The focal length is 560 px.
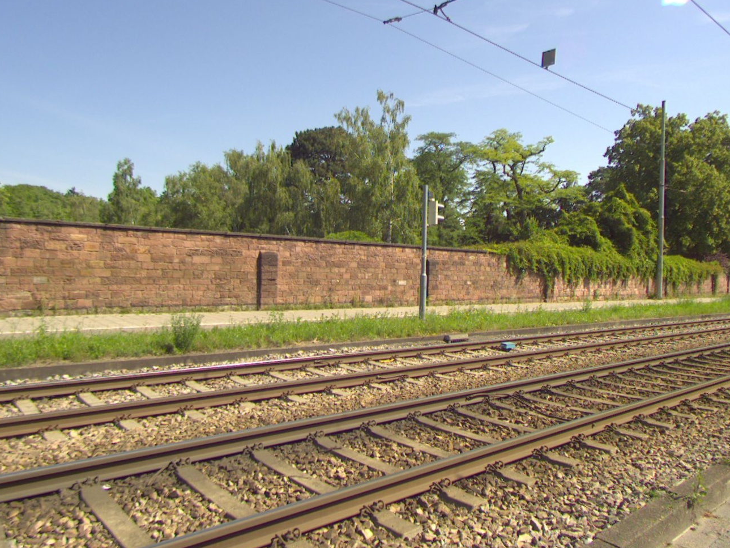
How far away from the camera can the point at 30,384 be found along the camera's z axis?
627cm

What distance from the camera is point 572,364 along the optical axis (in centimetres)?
967

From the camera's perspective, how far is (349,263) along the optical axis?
1801cm

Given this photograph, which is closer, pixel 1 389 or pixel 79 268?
pixel 1 389

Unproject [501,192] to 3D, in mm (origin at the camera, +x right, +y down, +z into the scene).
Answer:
(11760, -6760, 48777)

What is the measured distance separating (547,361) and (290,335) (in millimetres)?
4512

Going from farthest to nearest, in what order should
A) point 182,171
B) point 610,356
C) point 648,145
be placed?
1. point 182,171
2. point 648,145
3. point 610,356

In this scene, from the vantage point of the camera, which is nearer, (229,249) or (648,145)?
(229,249)

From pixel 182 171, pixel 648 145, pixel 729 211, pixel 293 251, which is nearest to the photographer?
pixel 293 251

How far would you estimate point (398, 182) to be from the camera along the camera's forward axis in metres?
38.8

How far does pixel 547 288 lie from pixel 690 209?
1073 inches

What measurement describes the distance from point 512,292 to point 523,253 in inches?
66.2

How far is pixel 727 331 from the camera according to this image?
1654 centimetres

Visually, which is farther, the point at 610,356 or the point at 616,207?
the point at 616,207

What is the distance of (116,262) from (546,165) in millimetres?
39280

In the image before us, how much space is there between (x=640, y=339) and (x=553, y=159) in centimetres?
3544

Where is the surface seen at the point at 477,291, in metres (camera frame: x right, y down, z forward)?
(4.44, 0.67, 22.25)

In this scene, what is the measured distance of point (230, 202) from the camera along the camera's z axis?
65.9m

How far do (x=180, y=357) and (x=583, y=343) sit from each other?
906 cm

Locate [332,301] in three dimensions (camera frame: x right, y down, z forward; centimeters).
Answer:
(-102, 83, 1751)

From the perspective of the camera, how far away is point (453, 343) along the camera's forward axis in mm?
11059

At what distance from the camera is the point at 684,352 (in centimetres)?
1084

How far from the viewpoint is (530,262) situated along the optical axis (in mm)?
24236
